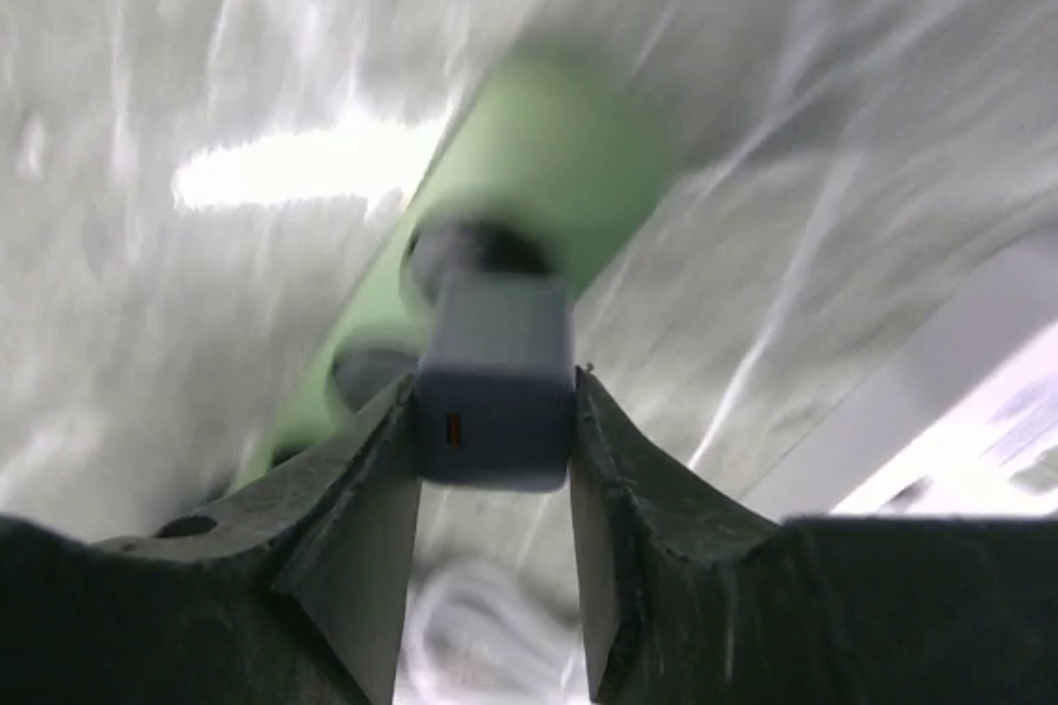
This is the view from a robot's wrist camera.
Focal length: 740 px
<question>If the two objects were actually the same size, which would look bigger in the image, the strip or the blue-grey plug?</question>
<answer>the blue-grey plug</answer>
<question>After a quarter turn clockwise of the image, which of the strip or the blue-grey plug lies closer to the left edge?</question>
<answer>the blue-grey plug</answer>
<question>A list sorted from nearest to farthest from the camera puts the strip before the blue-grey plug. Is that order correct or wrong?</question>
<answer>wrong</answer>
